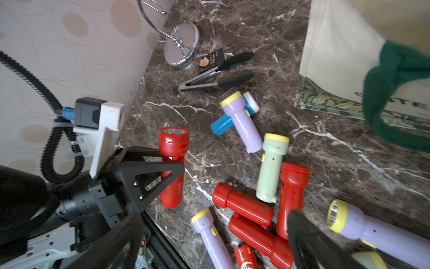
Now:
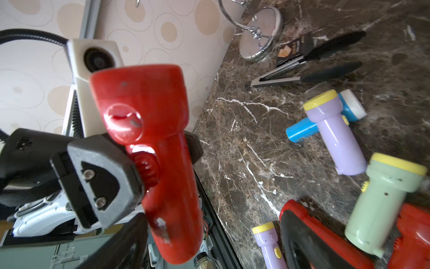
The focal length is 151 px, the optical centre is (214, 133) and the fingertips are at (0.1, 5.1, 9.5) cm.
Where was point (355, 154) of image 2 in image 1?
[256, 137]
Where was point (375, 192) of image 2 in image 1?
[268, 159]
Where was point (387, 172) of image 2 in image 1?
[272, 144]
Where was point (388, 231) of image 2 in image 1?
[277, 184]
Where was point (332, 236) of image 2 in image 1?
[250, 200]
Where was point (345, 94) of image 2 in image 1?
[246, 94]
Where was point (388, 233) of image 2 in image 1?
[277, 185]
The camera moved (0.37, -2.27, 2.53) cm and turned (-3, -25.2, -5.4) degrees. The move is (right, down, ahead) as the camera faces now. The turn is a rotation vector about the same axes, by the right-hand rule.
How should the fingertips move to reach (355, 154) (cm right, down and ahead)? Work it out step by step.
Match in image 1: (256, 137)
Lens distortion: small, but non-square pixels can throw off triangulation
Depth by eye ≈ 21.7 cm
Right of the camera ≈ 20.4 cm
Down from the camera ≈ 2.9 cm
Offset = (right, down, depth) − fingertips = (20.4, 2.9, 21.7) − (0.1, 5.1, 9.5) = (20.3, -2.2, 12.2) cm
Is that point where the fingertips would close? no
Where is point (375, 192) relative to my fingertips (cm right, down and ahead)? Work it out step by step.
Match in image 1: (268, 159)
Lens distortion: small, but non-square pixels can throw off triangulation
Depth by eye ≈ 19.6 cm
Right of the camera ≈ 21.1 cm
Down from the camera ≈ 7.2 cm
Offset = (right, down, depth) − fingertips = (21.1, 7.2, 19.6) − (0.1, 5.1, 9.5) = (21.0, 2.1, 10.1) cm
Is that point where the fingertips would close? no
